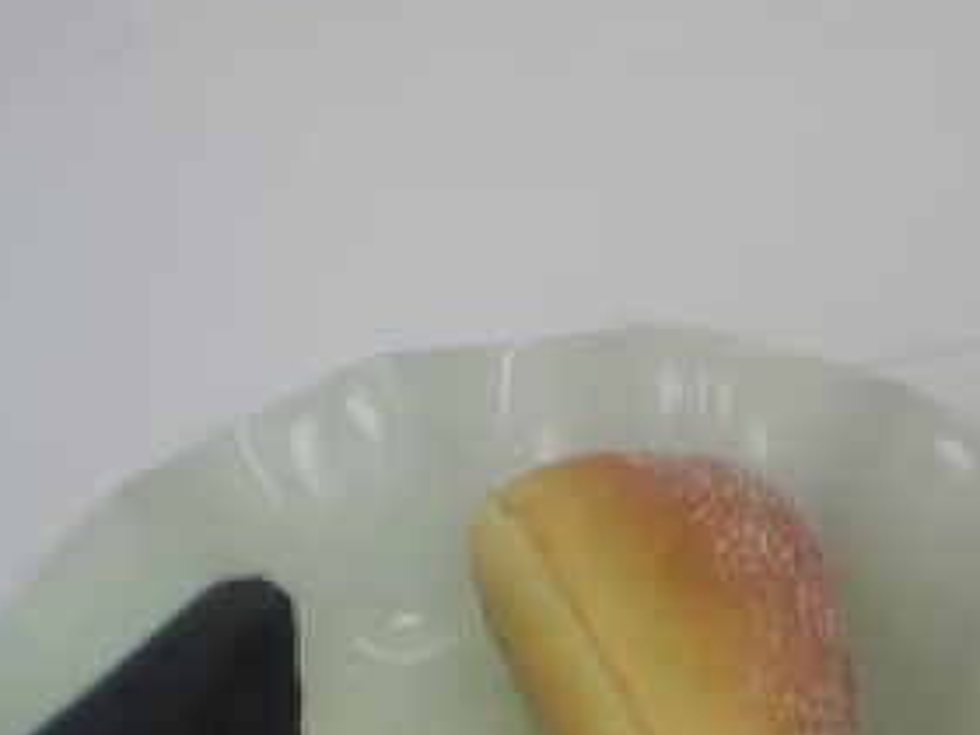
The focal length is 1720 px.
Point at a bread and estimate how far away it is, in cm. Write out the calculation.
Location: (652, 589)
Edge pixels: (517, 669), (823, 571)
Apparent span = √((823 − 517)² + (669 − 571)²) = 321 px
Actual span ≈ 6.7 cm
Distance = focal length × actual span / apparent span = 1720 × 6.7 / 321 = 35.9 cm
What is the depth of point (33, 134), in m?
0.68
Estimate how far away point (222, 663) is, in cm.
10.2
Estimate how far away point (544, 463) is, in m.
0.41
